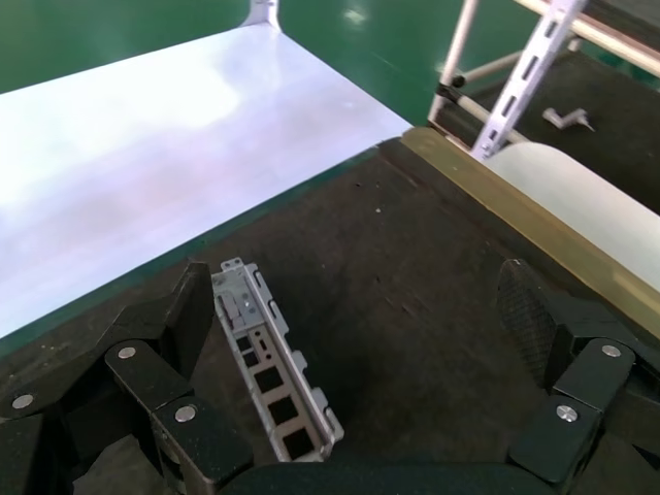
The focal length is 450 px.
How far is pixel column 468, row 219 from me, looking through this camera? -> 0.385 m
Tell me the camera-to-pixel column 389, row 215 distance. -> 0.381 m
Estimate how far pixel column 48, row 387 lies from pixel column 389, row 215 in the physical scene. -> 0.312 m
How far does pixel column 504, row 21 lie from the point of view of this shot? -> 1.455 m
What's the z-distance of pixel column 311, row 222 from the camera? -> 0.369 m
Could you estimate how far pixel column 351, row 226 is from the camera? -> 0.369 m
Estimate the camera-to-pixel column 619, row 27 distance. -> 0.810 m
